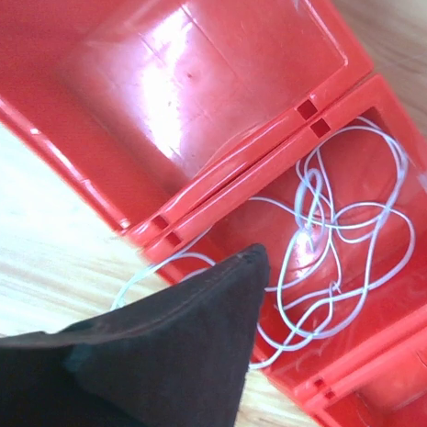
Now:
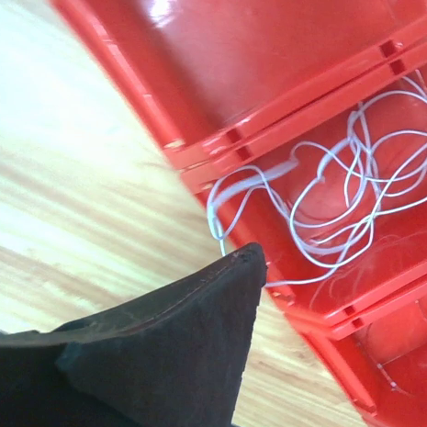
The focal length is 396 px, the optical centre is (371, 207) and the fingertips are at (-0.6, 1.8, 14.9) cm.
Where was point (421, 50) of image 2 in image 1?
[344, 105]
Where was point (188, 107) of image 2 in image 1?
[136, 184]
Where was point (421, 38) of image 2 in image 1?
[344, 91]
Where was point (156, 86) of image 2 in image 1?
[94, 170]
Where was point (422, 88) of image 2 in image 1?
[380, 128]
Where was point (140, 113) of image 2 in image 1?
[85, 198]
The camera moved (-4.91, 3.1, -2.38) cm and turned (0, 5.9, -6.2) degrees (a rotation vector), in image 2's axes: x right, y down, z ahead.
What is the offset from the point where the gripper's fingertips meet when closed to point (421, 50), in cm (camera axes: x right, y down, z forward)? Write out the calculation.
In image 1: (344, 105)
Lens distortion: small
Corrected for the turn = (344, 105) rotated by (0, -5.9, 6.2) degrees = (314, 99)
Parallax in x = 314 - 421 = -107 px
Pixels from centre = 314 - 371 = -57 px
Depth = (focal length × move right - pixels from centre × move ahead) / parallax = (396 × (-4.91) - (-57) × (-2.38)) / (-107) = (-1944.36 - 135.66) / (-107) = -2080.02 / (-107) = 19.4 cm
Right of the camera = (x - centre x) × depth / focal length = (421 - 371) × 19.4 / 396 = 2.4 cm
Down from the camera = (y - centre y) × depth / focal length = (50 - 207) × 19.4 / 396 = -7.7 cm
From the fingertips = (right, down, depth) - fingertips = (2.4, -7.7, 19.4) - (-0.6, 1.8, 14.9) = (3.0, -9.5, 4.5) cm
Between the fingers? no
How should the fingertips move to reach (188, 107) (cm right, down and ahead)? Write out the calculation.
In image 1: (136, 184)
Lens distortion: small
Corrected for the turn = (136, 184) rotated by (0, -5.9, 6.2) degrees = (81, 153)
Parallax in x = 81 - 188 = -107 px
Pixels from centre = 81 - 371 = -290 px
Depth = (focal length × move right - pixels from centre × move ahead) / parallax = (396 × (-4.91) - (-290) × (-2.38)) / (-107) = (-1944.36 - 690.2) / (-107) = -2634.56 / (-107) = 24.6 cm
Right of the camera = (x - centre x) × depth / focal length = (188 - 371) × 24.6 / 396 = -11.4 cm
Down from the camera = (y - centre y) × depth / focal length = (107 - 207) × 24.6 / 396 = -6.2 cm
From the fingertips = (right, down, depth) - fingertips = (-11.4, -6.2, 24.6) - (-0.6, 1.8, 14.9) = (-10.8, -8.0, 9.7) cm
Between the fingers? no
